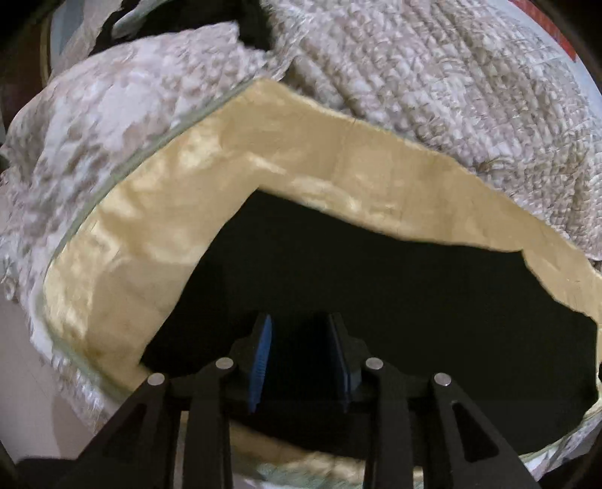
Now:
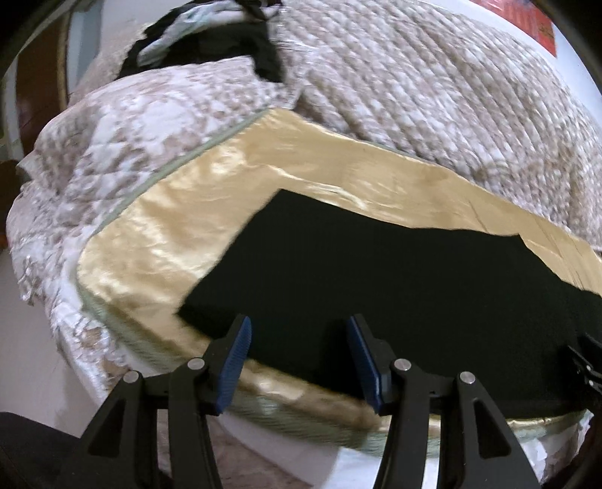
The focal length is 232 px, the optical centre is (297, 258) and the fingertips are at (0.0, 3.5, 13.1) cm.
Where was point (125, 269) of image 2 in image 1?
[86, 306]
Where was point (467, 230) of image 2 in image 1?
[466, 245]
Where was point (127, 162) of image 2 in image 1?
[85, 162]
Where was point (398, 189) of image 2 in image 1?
[396, 182]
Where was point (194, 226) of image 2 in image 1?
[158, 242]
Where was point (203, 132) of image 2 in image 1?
[172, 116]
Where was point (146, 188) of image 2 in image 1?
[106, 191]
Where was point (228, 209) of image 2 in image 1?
[196, 218]
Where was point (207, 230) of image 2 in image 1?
[172, 249]
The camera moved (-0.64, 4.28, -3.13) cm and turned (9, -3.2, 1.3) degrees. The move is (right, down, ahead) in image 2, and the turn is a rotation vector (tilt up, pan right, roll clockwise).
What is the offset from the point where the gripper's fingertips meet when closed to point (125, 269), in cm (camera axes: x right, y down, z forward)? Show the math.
Match in image 1: (86, 306)
Lens distortion: too large to triangulate
Estimated depth: about 13.6 cm
Right of the camera: about -12.6 cm
Down from the camera: about 0.8 cm
Offset = (right, down, depth) - fingertips = (-12.6, 0.8, 13.6) - (0.0, 3.5, 13.1) = (-12.6, -2.7, 0.5) cm
Is that point where the fingertips would close? no
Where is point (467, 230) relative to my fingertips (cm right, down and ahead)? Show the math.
Match in image 1: (466, 245)
Lens distortion: significant, but it mostly cancels in the depth
With the camera's turn undone = (466, 245) rotated by (-9, 3.2, -1.3) degrees = (487, 278)
Parallax in y = 278 - 230 = 48 px
Pixels from centre = 278 - 258 = 20 px
Depth = (focal length * move down - pixels from centre * move ahead) / parallax = (232 * 4.28 - 20 * (-3.13)) / 48 = (992.96 - (-62.6)) / 48 = 1055.56 / 48 = 22.0 cm
Right of the camera: about 20.2 cm
Down from the camera: about -3.4 cm
Offset = (right, down, depth) - fingertips = (20.2, -3.4, 22.0) - (0.0, 3.5, 13.1) = (20.2, -6.9, 8.9) cm
Is that point where the fingertips would close? no
